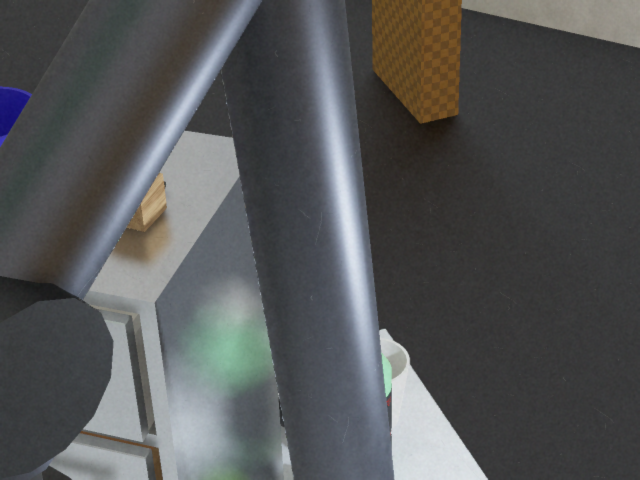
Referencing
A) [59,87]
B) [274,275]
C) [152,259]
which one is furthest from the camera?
[152,259]

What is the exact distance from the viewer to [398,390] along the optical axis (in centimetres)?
145.6

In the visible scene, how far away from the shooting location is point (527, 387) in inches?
100.47

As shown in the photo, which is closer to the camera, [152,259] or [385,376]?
[152,259]

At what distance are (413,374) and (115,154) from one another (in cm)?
94.9

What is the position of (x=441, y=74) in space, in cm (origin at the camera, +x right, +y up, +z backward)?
(29.1, 39.7, -326.3)

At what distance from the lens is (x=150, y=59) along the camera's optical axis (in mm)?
663

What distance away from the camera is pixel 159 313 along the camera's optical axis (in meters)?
1.012

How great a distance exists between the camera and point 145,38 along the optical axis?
0.661m

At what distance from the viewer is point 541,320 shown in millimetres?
2708

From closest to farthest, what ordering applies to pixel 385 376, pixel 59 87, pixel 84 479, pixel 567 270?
1. pixel 59 87
2. pixel 84 479
3. pixel 385 376
4. pixel 567 270

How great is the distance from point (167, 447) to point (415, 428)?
1.536 ft

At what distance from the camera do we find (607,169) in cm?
313.8

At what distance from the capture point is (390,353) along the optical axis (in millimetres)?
1495

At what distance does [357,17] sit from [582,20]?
618 millimetres

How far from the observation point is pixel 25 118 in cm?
67.4

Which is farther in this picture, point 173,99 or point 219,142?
point 219,142

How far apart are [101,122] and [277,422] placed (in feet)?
2.429

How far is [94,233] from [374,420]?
33.8cm

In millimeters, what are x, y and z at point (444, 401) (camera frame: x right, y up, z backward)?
(231, -300, -2528)

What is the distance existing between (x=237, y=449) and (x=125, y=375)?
9.36 inches

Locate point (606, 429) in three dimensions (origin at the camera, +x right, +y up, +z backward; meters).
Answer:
(0.517, -0.342, -2.455)

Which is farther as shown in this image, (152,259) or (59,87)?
(152,259)
